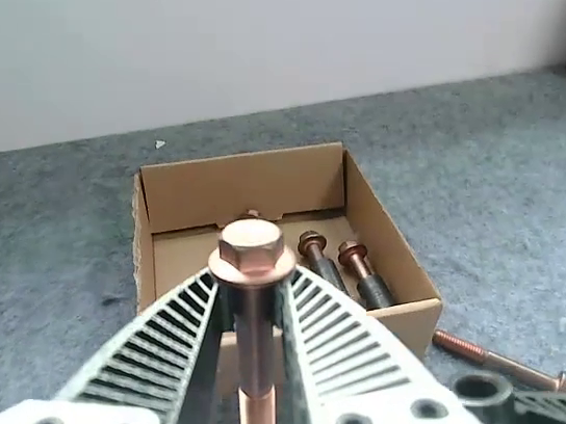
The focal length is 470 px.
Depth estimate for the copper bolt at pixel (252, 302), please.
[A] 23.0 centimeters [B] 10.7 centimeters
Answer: [B]
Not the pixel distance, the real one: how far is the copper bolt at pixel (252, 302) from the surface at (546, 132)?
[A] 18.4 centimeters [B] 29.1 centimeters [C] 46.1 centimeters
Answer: [C]
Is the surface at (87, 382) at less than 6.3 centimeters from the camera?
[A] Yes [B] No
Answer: [B]
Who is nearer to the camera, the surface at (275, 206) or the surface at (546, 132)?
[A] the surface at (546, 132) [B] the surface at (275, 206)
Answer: [B]
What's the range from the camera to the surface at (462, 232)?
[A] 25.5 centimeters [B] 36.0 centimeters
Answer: [B]
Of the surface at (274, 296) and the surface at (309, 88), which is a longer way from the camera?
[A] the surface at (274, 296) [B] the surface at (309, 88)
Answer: [B]
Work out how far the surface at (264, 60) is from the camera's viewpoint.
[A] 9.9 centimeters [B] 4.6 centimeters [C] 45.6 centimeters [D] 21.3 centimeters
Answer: [C]
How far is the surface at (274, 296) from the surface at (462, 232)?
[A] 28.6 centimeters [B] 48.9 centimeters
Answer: [A]
